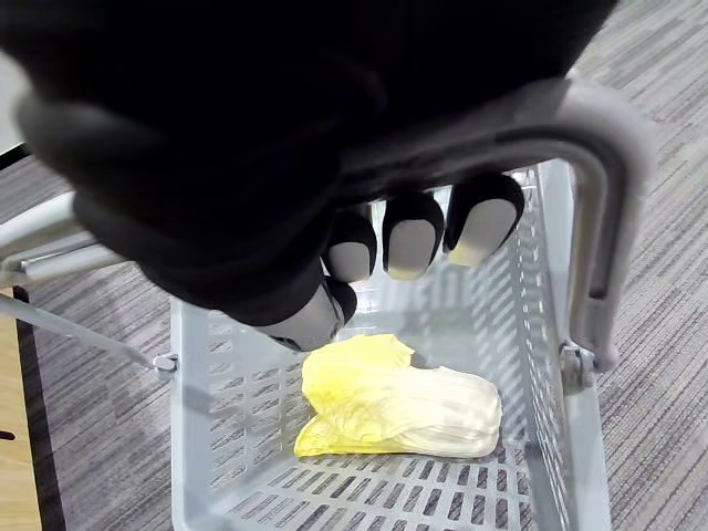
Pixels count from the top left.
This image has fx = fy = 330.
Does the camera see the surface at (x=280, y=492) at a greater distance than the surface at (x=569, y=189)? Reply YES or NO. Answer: YES
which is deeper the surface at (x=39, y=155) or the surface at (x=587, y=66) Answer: surface at (x=587, y=66)
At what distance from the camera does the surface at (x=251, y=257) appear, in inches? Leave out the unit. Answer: 2.5
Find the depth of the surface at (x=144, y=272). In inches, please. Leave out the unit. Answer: 2.6
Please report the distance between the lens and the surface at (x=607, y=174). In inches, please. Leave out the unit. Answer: 2.4
